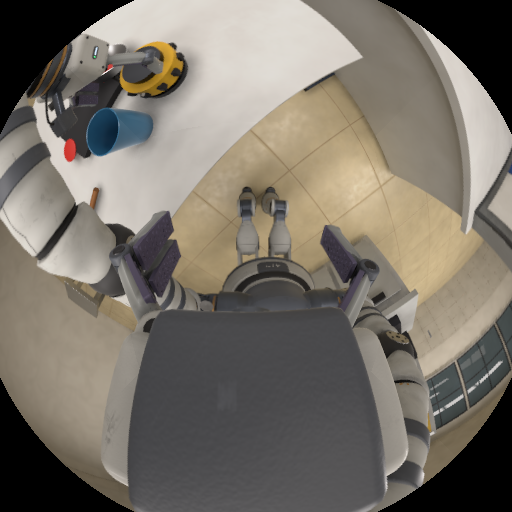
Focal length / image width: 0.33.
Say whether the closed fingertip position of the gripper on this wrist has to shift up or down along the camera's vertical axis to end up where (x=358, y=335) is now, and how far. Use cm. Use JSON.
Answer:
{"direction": "down", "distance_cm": 4.1}

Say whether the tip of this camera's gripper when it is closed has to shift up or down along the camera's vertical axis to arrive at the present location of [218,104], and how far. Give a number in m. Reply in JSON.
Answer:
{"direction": "up", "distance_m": 0.288}

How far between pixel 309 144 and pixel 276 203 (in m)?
0.580

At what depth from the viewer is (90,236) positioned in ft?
0.316

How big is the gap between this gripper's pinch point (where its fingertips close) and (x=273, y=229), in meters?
0.677

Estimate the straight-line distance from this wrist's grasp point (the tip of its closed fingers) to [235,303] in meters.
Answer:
0.278

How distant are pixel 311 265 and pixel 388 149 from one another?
129.7 cm

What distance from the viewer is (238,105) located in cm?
24.8

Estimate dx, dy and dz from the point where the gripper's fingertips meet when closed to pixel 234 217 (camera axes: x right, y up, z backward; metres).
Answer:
(-0.163, 0.283, -1.176)

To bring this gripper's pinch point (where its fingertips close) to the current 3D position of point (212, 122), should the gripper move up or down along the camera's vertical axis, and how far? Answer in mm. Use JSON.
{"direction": "up", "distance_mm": 257}

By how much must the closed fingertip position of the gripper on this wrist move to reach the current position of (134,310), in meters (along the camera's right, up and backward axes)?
(-0.042, -0.039, 0.079)

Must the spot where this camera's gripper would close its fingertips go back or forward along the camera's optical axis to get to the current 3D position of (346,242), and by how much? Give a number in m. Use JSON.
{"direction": "back", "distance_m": 0.024}

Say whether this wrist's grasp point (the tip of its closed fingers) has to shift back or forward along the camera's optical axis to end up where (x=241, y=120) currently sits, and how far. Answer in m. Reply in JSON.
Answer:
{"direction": "forward", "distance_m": 0.139}

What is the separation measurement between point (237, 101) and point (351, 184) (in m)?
1.221

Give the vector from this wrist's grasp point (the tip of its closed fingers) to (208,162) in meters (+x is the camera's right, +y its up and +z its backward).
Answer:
(-0.098, 0.187, -0.194)

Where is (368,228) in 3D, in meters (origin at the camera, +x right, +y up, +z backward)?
(1.092, 0.267, -1.396)

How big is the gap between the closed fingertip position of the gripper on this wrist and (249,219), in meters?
0.694

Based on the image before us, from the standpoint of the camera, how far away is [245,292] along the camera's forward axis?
0.460 metres

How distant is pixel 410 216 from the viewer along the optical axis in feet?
4.228

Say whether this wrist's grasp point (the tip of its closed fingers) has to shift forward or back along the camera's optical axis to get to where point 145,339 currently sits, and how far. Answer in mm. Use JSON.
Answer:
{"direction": "back", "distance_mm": 94}
